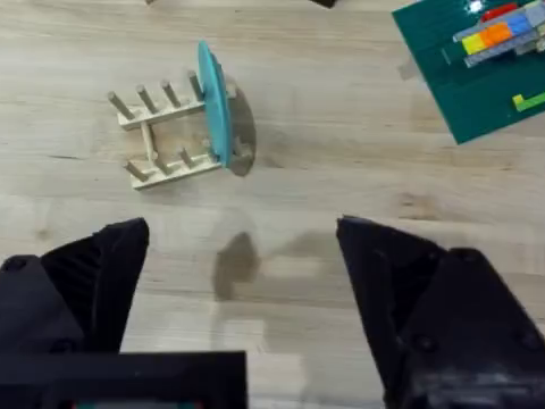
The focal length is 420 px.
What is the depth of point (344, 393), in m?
0.390
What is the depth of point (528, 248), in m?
0.401
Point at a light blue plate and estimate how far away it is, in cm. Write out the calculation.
Location: (210, 69)
Edges: (208, 48), (225, 166)
Apparent size = √((225 - 208)² + (166 - 48)²) = 119 px
Physical size ≈ 9.7 cm
Depth = focal length · physical size / apparent size = 420 · 9.7 / 119 = 34.2 cm
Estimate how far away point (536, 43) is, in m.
0.383
